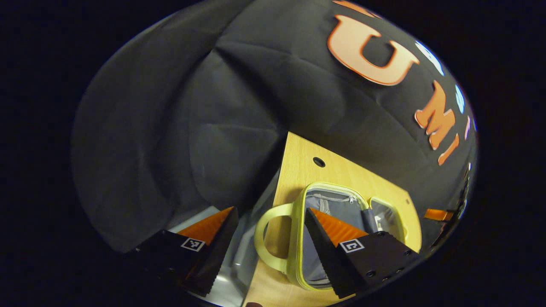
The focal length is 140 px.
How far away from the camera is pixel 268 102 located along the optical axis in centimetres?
50.3

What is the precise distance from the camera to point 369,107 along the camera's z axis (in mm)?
405

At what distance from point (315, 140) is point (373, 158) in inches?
13.09

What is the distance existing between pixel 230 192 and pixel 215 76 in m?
0.689

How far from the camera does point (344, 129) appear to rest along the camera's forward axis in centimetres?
51.5

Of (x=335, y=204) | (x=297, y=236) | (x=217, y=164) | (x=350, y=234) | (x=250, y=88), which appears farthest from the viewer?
(x=217, y=164)

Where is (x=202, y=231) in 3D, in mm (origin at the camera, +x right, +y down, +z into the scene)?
(-56, 68, 83)

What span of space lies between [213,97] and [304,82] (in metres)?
0.343

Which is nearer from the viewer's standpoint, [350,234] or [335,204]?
[350,234]

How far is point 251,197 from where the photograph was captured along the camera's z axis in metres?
0.809

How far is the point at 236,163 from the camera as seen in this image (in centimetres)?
64.0

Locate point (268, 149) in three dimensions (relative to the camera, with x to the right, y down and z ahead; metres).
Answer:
(-0.018, -0.033, 0.643)

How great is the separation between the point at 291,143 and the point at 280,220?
0.380 meters

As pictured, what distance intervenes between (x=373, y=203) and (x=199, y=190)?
33.95 inches

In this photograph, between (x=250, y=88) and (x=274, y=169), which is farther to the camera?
(x=274, y=169)

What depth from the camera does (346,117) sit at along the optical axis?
46.9 cm

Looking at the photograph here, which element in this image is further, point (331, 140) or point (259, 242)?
point (331, 140)

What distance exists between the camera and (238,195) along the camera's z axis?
779mm

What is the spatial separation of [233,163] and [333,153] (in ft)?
1.631

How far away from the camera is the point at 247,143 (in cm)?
59.8

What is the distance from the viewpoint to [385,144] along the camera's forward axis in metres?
0.464

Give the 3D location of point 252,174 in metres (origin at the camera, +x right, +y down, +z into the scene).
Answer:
(-0.103, 0.111, 0.704)

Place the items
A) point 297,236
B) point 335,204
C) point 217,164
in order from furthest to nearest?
point 217,164 → point 335,204 → point 297,236
